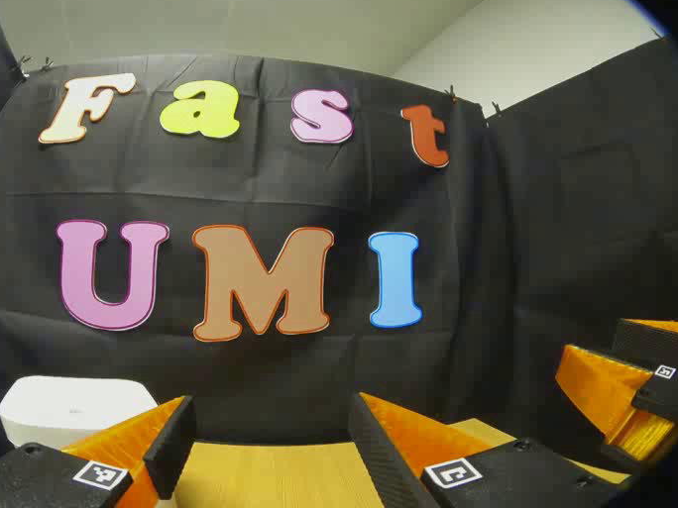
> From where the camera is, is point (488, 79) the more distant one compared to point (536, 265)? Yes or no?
Yes.
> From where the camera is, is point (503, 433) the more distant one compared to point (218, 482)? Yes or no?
Yes.
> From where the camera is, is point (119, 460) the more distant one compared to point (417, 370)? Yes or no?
No.
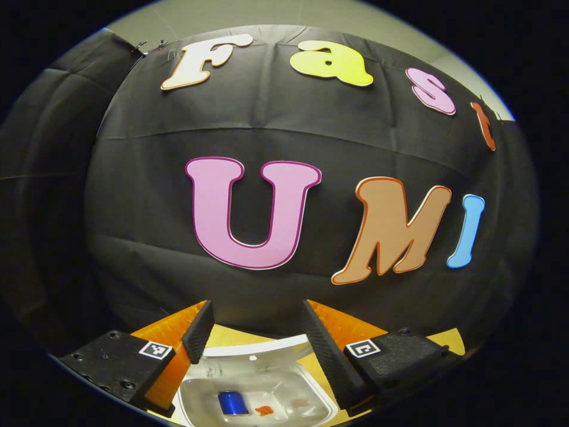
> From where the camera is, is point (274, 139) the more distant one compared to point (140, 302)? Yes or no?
No.
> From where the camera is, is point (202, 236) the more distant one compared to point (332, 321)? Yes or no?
Yes.
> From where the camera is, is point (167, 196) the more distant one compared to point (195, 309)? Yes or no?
Yes.
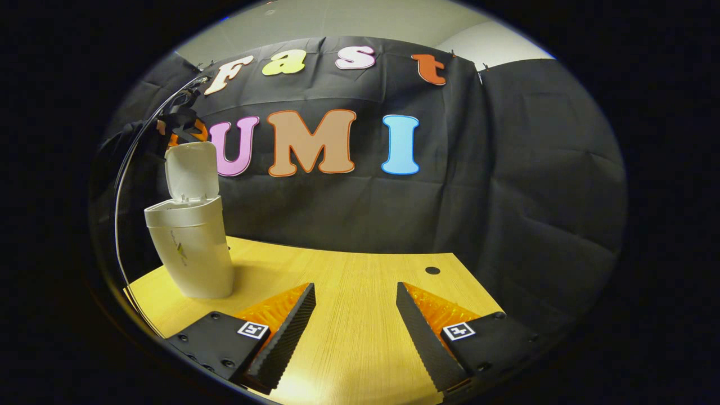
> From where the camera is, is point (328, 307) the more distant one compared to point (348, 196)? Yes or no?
No.
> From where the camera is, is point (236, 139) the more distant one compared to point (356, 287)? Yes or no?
Yes.
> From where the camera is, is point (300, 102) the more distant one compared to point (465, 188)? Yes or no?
No.
